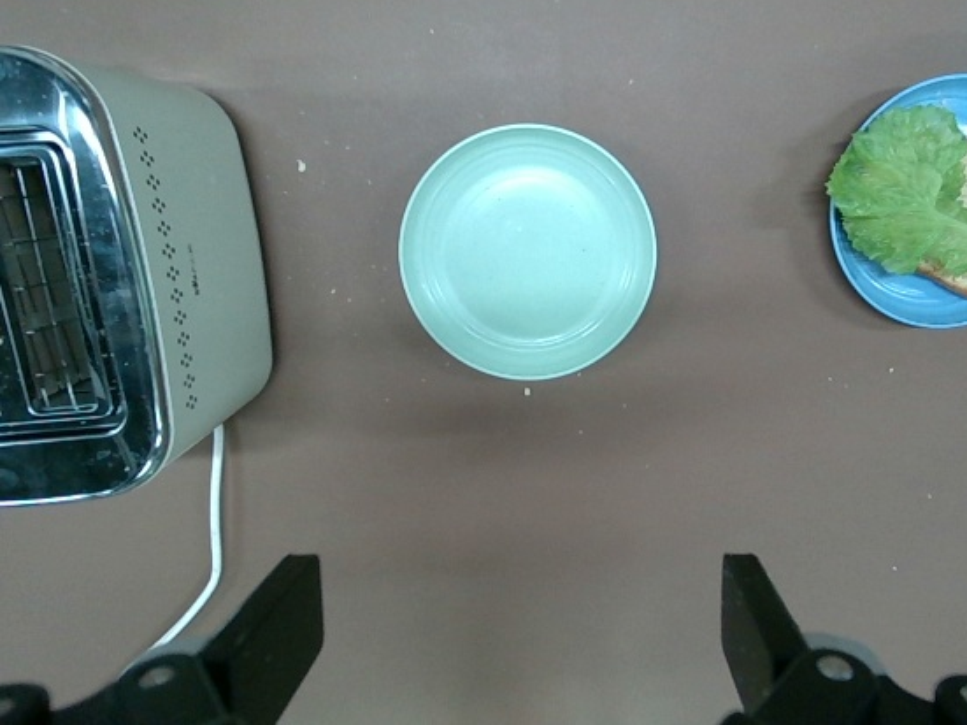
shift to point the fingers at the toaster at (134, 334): left by 0.227 m, up by 0.031 m
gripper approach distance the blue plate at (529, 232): 0.388 m
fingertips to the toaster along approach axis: 0.209 m
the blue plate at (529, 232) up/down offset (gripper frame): up by 0.091 m
